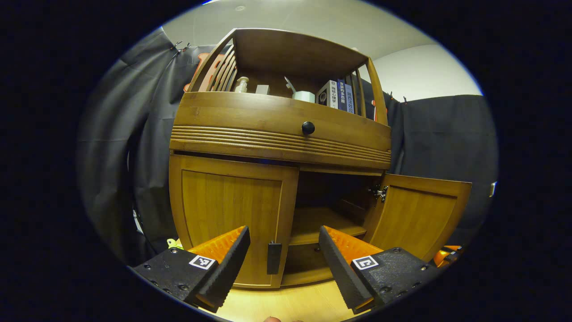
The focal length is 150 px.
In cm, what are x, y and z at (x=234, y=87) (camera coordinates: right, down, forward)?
(-24.3, -40.6, 56.9)

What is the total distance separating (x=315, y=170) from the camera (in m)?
0.273

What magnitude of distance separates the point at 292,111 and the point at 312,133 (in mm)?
61

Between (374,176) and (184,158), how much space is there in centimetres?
46.6

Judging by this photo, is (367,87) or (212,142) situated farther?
(367,87)

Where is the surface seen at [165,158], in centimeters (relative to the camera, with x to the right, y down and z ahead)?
(-52.0, -2.0, 45.9)

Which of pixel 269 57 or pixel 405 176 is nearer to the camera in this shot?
pixel 405 176

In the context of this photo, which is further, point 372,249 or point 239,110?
point 239,110

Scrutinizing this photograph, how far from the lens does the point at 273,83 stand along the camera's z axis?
1.933 feet

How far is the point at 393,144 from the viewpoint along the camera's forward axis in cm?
79.3

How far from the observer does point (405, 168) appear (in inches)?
29.32

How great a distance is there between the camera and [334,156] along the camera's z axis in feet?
0.871

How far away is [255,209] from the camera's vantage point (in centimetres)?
26.9

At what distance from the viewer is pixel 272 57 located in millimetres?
475

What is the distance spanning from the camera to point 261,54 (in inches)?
18.09

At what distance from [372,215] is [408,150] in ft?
2.528

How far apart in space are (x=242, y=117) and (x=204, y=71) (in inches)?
8.75

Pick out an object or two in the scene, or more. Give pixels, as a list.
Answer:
- pale ceiling (313, 22)
- floor (286, 302)
- plain white wall (424, 74)
